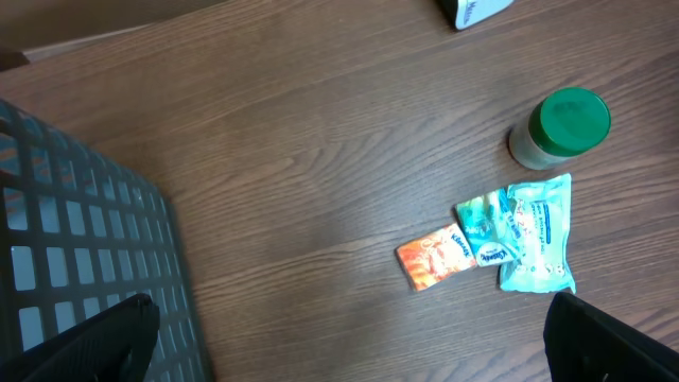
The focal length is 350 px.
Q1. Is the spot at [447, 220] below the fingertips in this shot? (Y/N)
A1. N.

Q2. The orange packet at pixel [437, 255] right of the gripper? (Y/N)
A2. Y

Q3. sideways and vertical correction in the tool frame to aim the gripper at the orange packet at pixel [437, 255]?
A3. The in-plane displacement from the gripper axis to the orange packet at pixel [437, 255] amounts to 105 mm right and 154 mm down.

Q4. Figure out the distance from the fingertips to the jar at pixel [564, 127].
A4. The gap is 335 mm.

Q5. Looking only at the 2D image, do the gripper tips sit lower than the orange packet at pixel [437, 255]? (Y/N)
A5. Y.

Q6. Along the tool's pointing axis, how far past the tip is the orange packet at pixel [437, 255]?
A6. The orange packet at pixel [437, 255] is 235 mm ahead.

